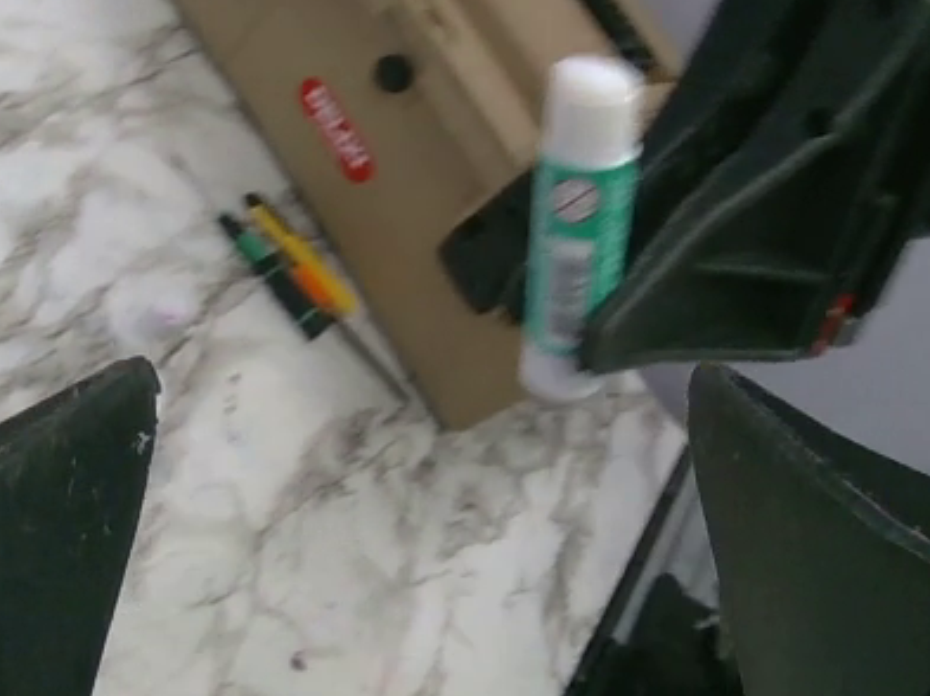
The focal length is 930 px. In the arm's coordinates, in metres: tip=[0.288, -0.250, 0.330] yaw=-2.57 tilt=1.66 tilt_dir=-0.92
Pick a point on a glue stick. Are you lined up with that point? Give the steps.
Glue stick: at (588, 150)
Where the gripper would land if lowered vertically: below the picture
Gap right in the picture ≈ 0.022 m
Gap up in the picture ≈ 0.057 m
Picture right, in the arm's axes = (cos(yaw), sin(yaw)) = (cos(-2.57), sin(-2.57)) = (-0.841, -0.541)
Picture up, in the arm's axes = (-sin(yaw), cos(yaw)) = (0.541, -0.841)
Move = gap right × picture right + gap up × picture up = 0.022 × (-0.841, -0.541) + 0.057 × (0.541, -0.841) = (0.012, -0.060) m
Target = tip + move = (0.288, -0.250) + (0.012, -0.060) = (0.300, -0.310) m
Distance to move = √(0.012² + (-0.060)²) = 0.061 m
Lined up (within 0.02 m)? 0.061 ≥ 0.02, so no
